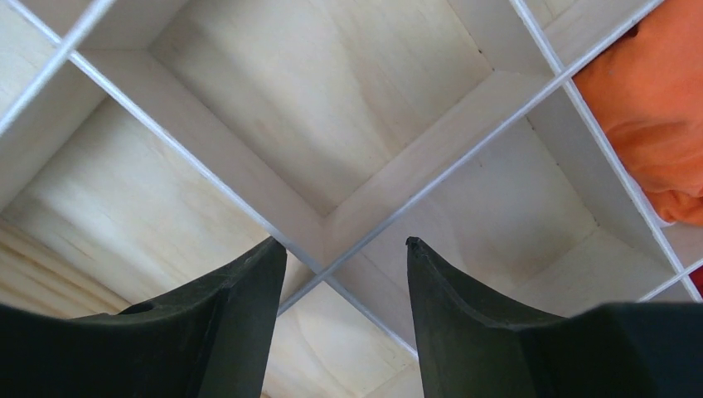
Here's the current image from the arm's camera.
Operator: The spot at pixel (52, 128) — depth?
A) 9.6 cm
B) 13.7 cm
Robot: B) 13.7 cm
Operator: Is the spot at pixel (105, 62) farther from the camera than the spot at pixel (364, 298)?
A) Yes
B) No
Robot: B) No
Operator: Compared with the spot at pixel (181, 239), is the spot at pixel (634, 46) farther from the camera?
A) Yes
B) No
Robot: B) No
